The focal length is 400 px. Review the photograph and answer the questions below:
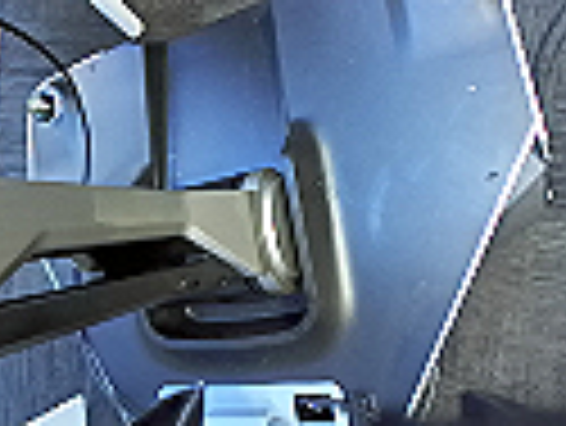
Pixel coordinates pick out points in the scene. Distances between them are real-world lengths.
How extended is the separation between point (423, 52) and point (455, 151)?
0.359 ft

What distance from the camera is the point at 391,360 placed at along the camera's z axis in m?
0.389

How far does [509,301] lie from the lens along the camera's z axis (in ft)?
2.192

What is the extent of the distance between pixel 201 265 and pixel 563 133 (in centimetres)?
62.0

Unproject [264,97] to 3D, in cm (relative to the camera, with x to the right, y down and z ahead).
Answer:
(-2.4, -14.8, 50.6)

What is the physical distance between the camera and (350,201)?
0.418 m

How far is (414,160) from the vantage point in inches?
15.80

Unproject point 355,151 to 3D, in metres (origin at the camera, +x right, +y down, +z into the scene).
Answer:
(0.076, -0.065, 0.422)

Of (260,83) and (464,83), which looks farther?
(260,83)

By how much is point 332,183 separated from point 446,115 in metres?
0.128

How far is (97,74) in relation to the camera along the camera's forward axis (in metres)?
0.570

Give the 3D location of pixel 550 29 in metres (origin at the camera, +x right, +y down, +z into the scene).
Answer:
(0.401, -0.276, 0.611)

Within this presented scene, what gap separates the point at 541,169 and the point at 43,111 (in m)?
0.643

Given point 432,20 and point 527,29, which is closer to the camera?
point 432,20

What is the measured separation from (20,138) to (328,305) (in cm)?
96.5

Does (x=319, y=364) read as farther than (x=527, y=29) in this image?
No

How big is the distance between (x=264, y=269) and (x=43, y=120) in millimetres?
451

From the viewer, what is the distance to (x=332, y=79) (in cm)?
44.0

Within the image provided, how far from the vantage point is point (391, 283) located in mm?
396

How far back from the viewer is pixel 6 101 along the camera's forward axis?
100.1 cm

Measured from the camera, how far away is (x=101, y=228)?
23.0 centimetres
